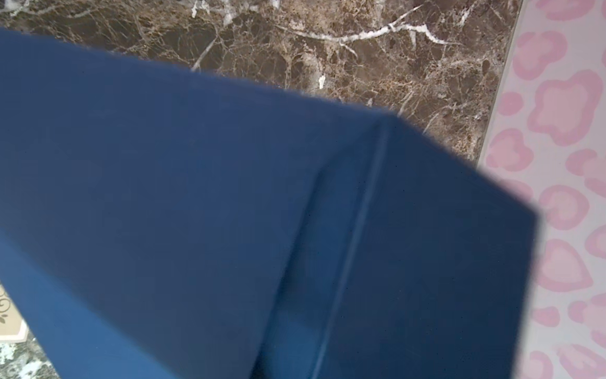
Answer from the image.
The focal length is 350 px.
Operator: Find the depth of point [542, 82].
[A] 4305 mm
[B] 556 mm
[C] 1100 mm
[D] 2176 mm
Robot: B
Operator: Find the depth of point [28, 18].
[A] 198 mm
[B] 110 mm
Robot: A
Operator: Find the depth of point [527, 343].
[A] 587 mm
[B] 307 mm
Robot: A
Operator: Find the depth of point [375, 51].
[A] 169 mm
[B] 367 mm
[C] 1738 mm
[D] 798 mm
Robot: B
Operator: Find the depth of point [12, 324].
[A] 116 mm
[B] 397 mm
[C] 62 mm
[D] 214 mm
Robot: D
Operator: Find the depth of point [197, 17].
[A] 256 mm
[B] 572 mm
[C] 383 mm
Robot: A
